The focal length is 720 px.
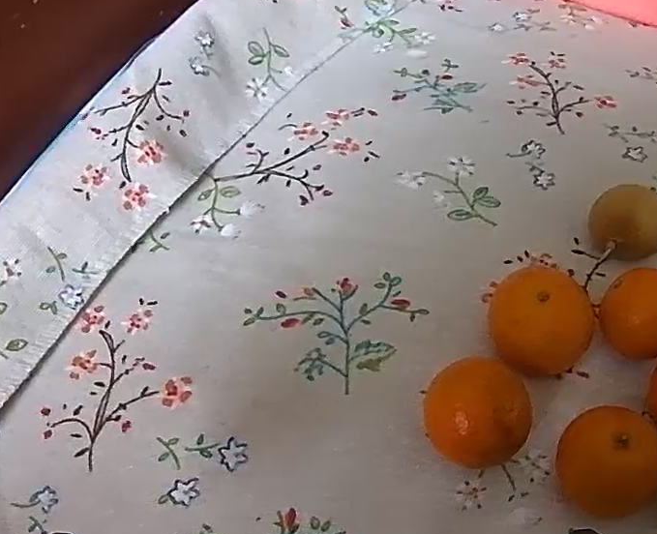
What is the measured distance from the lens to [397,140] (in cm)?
28.9

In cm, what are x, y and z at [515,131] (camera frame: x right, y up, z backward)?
(7.6, 5.7, -28.9)

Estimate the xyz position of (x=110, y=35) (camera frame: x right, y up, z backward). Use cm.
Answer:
(-9.0, 9.9, -28.3)

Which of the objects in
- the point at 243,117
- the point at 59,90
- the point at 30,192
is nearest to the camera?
the point at 30,192

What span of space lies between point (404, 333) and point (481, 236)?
50 mm

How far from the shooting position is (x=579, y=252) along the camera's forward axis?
0.251 m

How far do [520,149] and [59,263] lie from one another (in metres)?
0.182

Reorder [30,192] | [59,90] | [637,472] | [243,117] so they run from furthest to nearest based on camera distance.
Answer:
[243,117] → [59,90] → [30,192] → [637,472]

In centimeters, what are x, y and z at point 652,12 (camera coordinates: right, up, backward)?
(17.4, 14.3, -34.9)

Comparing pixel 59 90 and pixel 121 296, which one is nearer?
pixel 121 296

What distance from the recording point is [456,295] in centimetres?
24.0

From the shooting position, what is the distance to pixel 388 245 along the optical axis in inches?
10.03

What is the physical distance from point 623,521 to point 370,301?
0.108 m

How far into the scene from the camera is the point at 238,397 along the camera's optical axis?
22.1 cm

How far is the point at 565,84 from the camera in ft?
1.029

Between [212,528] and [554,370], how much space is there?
0.113 metres

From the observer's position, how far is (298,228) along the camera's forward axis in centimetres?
26.3

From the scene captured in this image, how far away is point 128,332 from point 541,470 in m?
0.143

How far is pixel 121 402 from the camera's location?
0.735 ft

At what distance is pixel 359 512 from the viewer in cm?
19.6

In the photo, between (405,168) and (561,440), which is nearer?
(561,440)

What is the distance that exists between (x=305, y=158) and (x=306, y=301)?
0.071 meters

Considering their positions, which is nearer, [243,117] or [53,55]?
[53,55]
